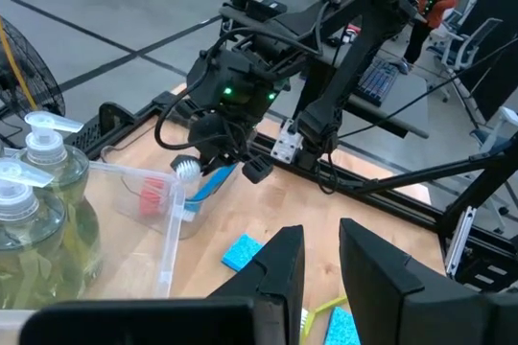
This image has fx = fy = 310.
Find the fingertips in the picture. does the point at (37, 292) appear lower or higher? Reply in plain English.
The point at (37, 292) is lower in the picture.

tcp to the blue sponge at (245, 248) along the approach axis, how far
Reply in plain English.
Along the tool axis, the blue sponge at (245, 248) sits beyond the tool tip by 340 mm.

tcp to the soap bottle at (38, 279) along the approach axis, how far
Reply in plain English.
Along the tool axis, the soap bottle at (38, 279) sits beyond the tool tip by 125 mm.

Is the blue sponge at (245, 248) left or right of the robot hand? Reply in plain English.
The lateral correction needed for the blue sponge at (245, 248) is to the left.

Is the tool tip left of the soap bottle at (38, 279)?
no

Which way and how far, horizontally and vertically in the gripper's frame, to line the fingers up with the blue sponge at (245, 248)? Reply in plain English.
Aligning the claw with the blue sponge at (245, 248) in gripper coordinates takes 84 mm left and 230 mm down.

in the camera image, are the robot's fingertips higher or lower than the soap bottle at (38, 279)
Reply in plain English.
The robot's fingertips are higher in the camera image.

